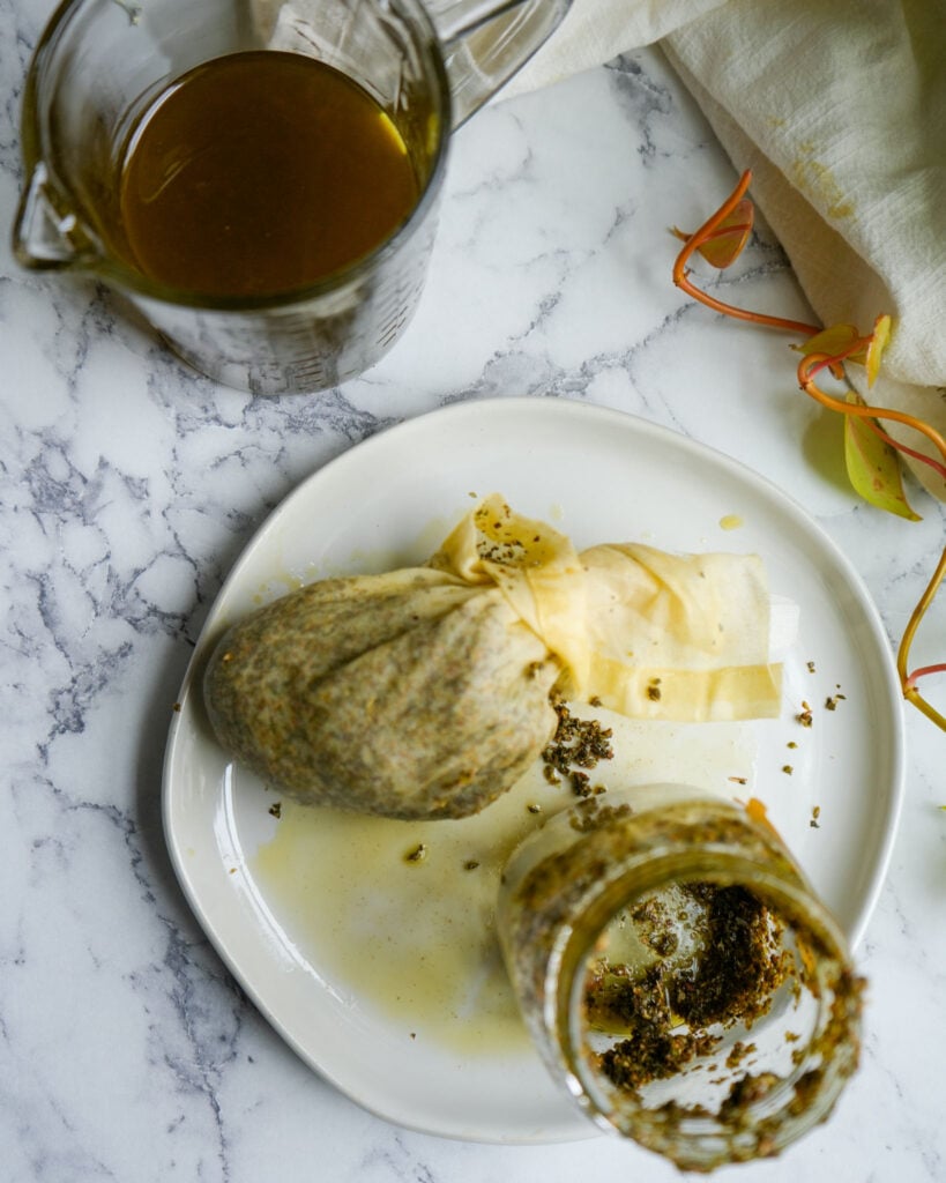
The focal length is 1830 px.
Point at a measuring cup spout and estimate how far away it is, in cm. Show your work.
Position in the image: (47, 228)
Edges: (34, 168), (59, 268)
Size in the image = √((59 - 34)² + (268 - 168)²) = 103 px
Actual size ≈ 2.5 cm
Distance from the camera = focal length × actual size / size in the image = 1830 × 2.5 / 103 = 44.4 cm
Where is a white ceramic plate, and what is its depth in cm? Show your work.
Position in the image: (583, 505)
Edges: (240, 979), (779, 493)
Size in the image = √((779 - 240)² + (979 - 493)²) = 726 px
Actual size ≈ 20.5 cm
Distance from the camera = focal length × actual size / size in the image = 1830 × 20.5 / 726 = 51.7 cm
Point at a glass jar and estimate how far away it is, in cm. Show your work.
Position in the image: (679, 973)
Edges: (561, 813), (799, 1132)
Size in the image = √((799 - 561)² + (1132 - 813)²) = 398 px
Actual size ≈ 10.2 cm
Distance from the camera = focal length × actual size / size in the image = 1830 × 10.2 / 398 = 46.9 cm
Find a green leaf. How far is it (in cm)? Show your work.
Position in the image: (874, 467)
Edges: (848, 395), (909, 521)
Size in the image = √((909 - 848)² + (521 - 395)²) = 140 px
Actual size ≈ 4.1 cm
Distance from the camera = focal length × actual size / size in the image = 1830 × 4.1 / 140 = 53.6 cm
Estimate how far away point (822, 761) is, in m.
0.525
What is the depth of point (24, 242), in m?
0.432
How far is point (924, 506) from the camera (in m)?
0.545
